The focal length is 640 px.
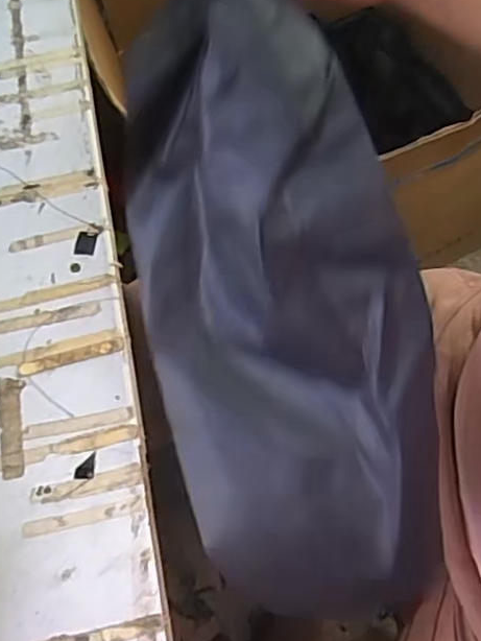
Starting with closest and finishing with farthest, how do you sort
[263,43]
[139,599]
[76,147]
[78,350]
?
[263,43], [139,599], [78,350], [76,147]

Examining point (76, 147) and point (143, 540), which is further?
point (76, 147)

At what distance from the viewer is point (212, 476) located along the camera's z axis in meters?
0.397

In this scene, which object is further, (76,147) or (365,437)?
(76,147)

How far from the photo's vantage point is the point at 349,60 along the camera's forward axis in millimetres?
1079

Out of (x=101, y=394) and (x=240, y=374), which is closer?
(x=240, y=374)

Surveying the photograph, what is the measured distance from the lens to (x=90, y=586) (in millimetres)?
435

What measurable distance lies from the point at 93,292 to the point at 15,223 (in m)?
0.089

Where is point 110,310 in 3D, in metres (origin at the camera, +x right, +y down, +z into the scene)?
(-0.097, -0.009, 0.489)

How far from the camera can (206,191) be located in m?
0.353

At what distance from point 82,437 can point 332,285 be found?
22.0cm

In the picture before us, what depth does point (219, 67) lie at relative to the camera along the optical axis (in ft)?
1.022

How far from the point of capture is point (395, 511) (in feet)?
1.216

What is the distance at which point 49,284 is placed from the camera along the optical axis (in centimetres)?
49.9

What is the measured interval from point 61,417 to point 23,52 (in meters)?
0.331

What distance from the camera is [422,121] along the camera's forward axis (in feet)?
4.031

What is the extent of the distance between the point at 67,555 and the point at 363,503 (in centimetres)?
19.6

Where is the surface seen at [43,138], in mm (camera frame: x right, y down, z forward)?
(-167, -155, 538)

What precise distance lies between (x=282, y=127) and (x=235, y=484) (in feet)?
0.687

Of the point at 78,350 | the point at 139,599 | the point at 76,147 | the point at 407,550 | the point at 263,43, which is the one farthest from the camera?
the point at 76,147

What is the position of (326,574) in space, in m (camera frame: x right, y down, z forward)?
(0.049, 0.141, 0.382)

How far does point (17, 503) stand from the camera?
0.452 meters

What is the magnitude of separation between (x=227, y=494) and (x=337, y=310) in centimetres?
13.0
